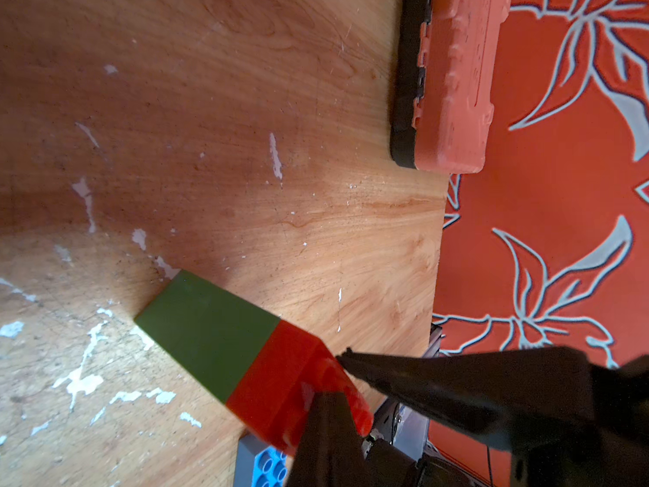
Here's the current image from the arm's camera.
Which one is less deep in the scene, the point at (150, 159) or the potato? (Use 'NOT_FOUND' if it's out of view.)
NOT_FOUND

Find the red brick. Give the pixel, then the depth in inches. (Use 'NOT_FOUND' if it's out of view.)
(275, 373), 4.0 inches

